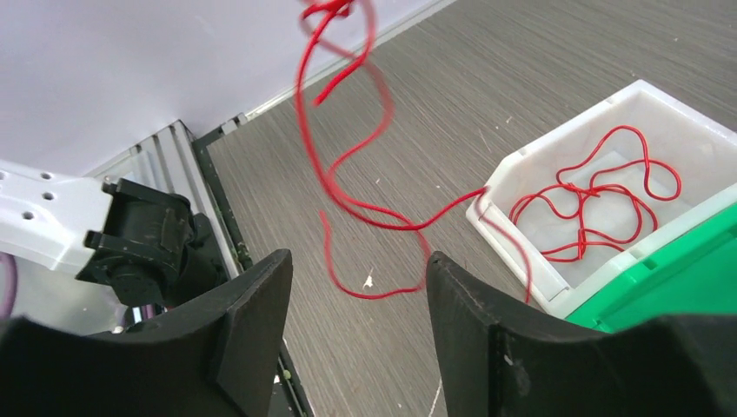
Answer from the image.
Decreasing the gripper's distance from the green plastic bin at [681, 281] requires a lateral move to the right.
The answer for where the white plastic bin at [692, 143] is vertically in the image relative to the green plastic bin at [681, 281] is up.
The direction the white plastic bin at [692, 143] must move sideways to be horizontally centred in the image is left.
